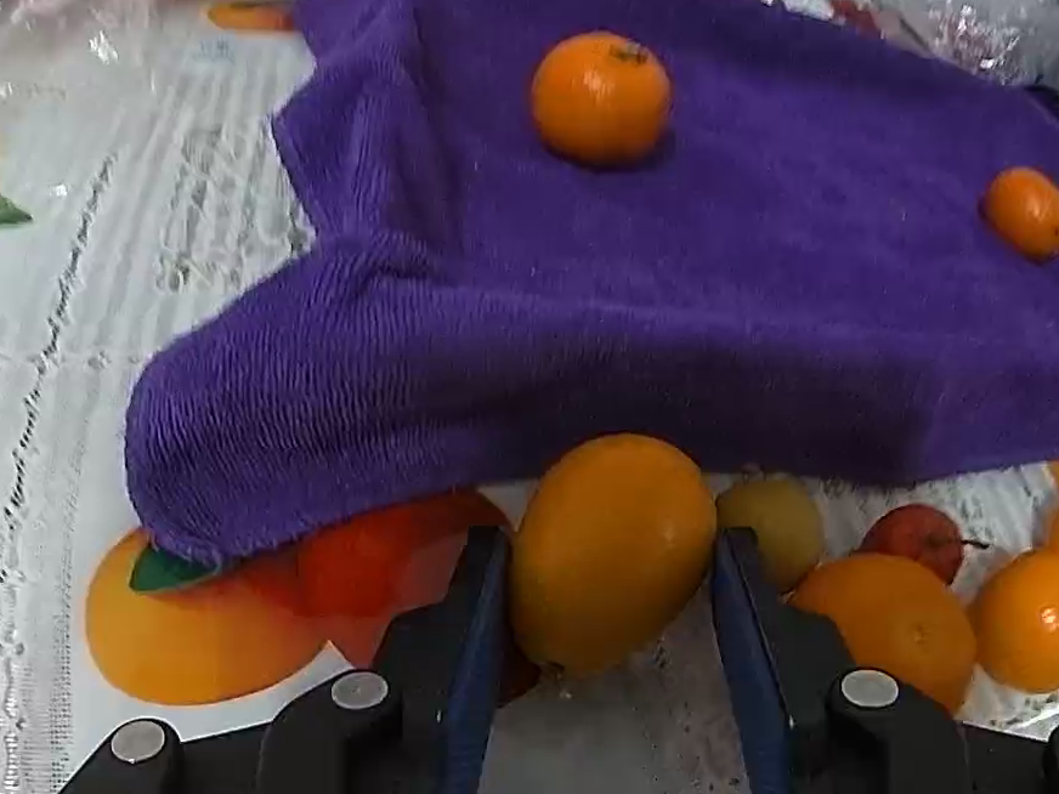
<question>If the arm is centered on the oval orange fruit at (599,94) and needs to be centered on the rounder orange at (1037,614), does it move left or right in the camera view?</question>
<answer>right</answer>
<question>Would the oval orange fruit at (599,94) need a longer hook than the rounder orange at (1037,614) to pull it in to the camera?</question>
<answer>yes</answer>
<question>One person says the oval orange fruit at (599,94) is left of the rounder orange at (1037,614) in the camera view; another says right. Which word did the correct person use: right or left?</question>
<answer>left</answer>
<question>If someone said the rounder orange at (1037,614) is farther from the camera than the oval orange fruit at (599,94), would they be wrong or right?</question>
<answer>wrong</answer>
